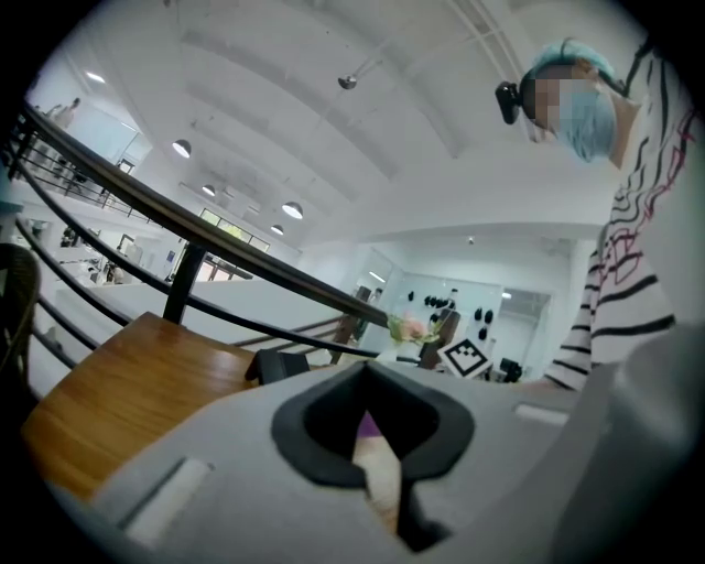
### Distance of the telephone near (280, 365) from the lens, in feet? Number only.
1.4

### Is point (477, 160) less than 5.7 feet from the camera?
no

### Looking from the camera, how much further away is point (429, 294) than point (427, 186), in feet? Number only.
6.4

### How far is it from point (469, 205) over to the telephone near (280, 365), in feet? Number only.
9.4

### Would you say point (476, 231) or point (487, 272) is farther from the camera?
point (487, 272)

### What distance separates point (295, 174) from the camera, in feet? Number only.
14.4

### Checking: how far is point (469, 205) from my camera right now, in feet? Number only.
6.9

